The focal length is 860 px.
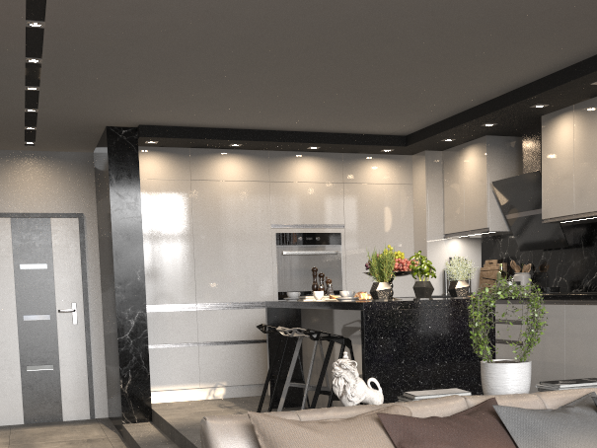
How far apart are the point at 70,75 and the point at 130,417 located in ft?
9.89

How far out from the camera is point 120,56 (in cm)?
548

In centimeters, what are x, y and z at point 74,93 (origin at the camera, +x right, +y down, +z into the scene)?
(-155, -88, 641)

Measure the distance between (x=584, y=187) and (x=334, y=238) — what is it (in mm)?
2789

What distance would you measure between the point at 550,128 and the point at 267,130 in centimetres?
247

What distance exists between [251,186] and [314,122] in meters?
1.02

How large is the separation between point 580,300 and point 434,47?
2072 millimetres

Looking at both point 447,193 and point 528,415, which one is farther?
point 447,193

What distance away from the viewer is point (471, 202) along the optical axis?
7.98 m

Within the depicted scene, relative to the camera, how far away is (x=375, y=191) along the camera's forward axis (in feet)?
28.4

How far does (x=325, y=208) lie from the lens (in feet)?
27.8

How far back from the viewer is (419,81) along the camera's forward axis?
619 cm

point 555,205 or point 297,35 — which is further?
point 555,205

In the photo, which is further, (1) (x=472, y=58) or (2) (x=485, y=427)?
(1) (x=472, y=58)

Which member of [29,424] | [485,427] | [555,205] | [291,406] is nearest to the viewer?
[485,427]

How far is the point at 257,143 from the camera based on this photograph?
26.2 ft

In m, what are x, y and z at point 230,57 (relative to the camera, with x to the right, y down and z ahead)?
(-0.40, -0.98, 5.53)

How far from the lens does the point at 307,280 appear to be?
27.4ft

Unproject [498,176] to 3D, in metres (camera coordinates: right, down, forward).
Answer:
(1.78, -0.42, 7.76)

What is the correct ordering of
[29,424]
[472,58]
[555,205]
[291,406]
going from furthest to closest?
1. [29,424]
2. [291,406]
3. [555,205]
4. [472,58]

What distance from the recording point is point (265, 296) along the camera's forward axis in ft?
27.0

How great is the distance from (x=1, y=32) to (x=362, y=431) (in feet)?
10.9

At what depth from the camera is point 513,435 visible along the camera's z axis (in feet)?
9.41
